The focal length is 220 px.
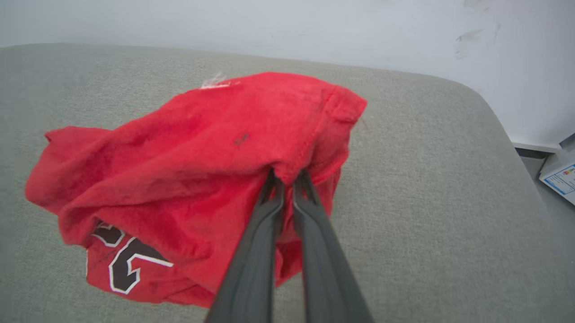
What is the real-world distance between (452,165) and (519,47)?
44.4 cm

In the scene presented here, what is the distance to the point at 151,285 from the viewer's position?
160 mm

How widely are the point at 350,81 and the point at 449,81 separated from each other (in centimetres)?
21.2

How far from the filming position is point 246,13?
19.77 inches

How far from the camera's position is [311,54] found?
1.829ft

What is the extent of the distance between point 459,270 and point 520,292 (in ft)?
0.213

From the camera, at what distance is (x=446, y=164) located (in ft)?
0.926

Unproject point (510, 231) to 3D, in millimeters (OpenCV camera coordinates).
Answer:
(254, 84, 236)

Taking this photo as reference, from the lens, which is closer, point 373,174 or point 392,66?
point 373,174

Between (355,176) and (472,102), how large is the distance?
29.4cm

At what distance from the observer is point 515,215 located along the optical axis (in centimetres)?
24.7

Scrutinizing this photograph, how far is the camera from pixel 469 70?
528 millimetres

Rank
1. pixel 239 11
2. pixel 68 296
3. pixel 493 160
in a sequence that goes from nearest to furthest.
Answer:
pixel 68 296, pixel 493 160, pixel 239 11

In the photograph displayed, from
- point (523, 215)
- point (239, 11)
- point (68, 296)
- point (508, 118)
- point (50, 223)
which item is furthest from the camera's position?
point (508, 118)

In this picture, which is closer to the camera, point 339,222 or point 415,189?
point 339,222

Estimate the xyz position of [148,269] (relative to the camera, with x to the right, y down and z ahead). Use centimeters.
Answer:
(-10.5, 8.5, 16.2)

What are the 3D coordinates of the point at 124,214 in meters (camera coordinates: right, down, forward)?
(-0.098, 0.034, 0.129)

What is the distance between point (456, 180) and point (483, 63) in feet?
1.438

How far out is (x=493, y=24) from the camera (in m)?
0.442

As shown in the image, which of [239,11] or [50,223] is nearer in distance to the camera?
[50,223]

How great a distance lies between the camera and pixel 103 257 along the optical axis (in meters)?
0.170

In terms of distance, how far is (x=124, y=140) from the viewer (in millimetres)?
131

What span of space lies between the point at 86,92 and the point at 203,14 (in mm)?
325
